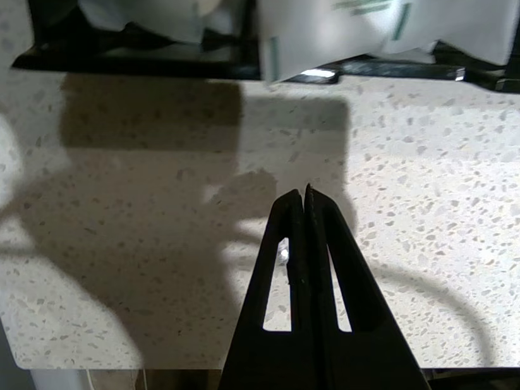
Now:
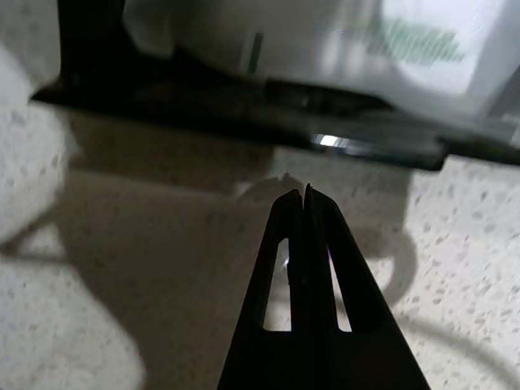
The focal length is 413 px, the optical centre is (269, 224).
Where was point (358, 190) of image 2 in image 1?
[302, 131]
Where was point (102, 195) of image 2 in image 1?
[84, 166]
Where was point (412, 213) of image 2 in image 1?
[352, 145]
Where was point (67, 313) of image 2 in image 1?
[69, 283]
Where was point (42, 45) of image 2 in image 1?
[14, 39]
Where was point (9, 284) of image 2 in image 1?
[13, 263]
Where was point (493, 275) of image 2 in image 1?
[433, 193]
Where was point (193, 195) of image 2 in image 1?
[162, 155]
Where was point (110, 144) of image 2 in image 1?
[84, 119]
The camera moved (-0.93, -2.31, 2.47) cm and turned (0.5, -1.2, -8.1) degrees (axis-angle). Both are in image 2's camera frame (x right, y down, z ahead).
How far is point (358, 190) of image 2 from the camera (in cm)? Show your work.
Same point in image 1: (302, 131)
Lens distortion: small
Without the rotation = (302, 131) rotated by (-0.5, 1.2, 8.1) degrees = (323, 141)
Disparity in y = 141 − 190 = -49 px
Pixels from centre = 141 − 224 = -83 px
Depth = (focal length × move down − pixels from centre × move ahead) / disparity = (413 × (-2.31) − (-83) × 2.47) / (-49) = (-954.03 − (-205.01)) / (-49) = -749.02 / (-49) = 15.3 cm
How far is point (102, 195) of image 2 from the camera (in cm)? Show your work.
Same point in image 1: (84, 166)
Lens distortion: small
Without the rotation = (84, 166) rotated by (-0.5, 1.2, 8.1) degrees = (104, 146)
Disparity in y = 146 − 195 = -49 px
Pixels from centre = 146 − 224 = -78 px
Depth = (focal length × move down − pixels from centre × move ahead) / disparity = (413 × (-2.31) − (-78) × 2.47) / (-49) = (-954.03 − (-192.66)) / (-49) = -761.37 / (-49) = 15.5 cm
